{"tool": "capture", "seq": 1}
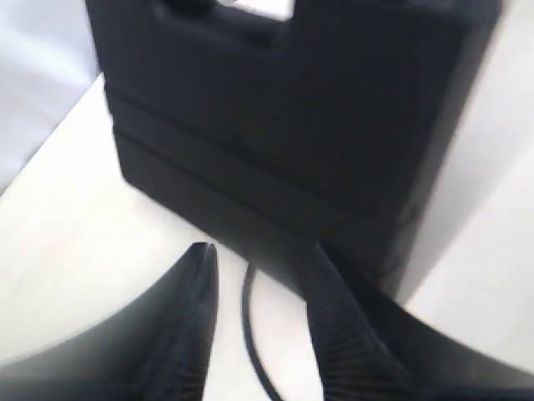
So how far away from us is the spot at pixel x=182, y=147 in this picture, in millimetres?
~289 mm.

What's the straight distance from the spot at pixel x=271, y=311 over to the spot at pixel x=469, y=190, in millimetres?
~184 mm.

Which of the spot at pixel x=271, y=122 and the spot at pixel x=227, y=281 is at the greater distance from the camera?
The spot at pixel x=227, y=281.

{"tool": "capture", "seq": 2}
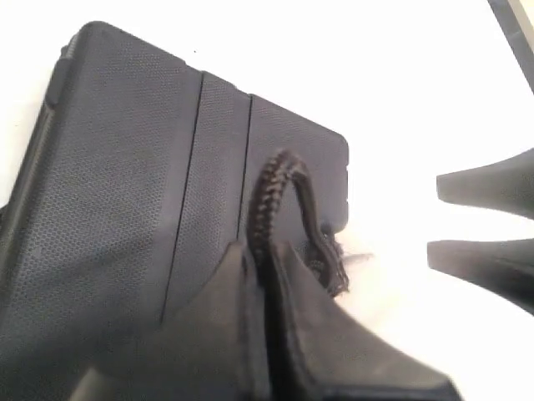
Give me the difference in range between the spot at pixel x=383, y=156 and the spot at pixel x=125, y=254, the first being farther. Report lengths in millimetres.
~264 mm.

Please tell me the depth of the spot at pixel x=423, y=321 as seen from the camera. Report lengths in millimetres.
~417 mm.

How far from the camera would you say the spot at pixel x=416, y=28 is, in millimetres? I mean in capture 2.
~620 mm.

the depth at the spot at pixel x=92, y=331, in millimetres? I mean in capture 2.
~186 mm.

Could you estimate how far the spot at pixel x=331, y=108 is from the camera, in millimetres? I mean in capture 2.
~440 mm.

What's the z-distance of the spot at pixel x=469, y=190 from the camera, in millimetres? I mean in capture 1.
~318 mm.

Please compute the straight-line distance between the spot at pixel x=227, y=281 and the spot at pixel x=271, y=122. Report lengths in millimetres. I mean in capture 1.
~188 mm.

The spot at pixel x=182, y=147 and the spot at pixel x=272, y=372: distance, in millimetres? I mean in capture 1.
~187 mm.

